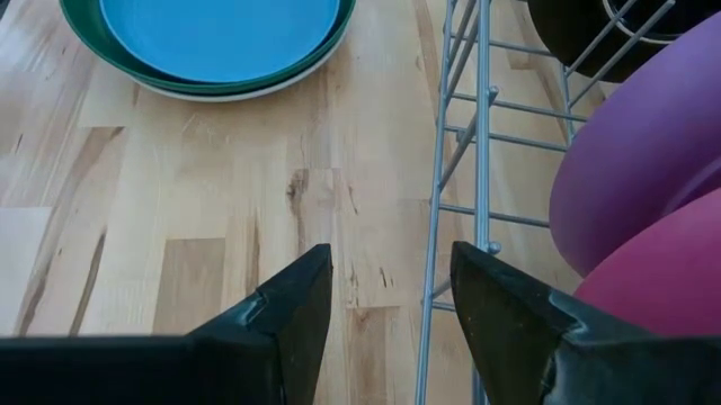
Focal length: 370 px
Operator: Which one, the white plate seen at [204, 99] or the dark green plate seen at [76, 17], is farther from the gripper's fingertips?
Robot: the dark green plate
Operator: In this photo, is the gripper on the right or the left side of the blue plate seen at [211, 41]?
Robot: right
Operator: What's the vertical direction in the image for the gripper to retreat from the blue plate seen at [211, 41]?
Robot: down
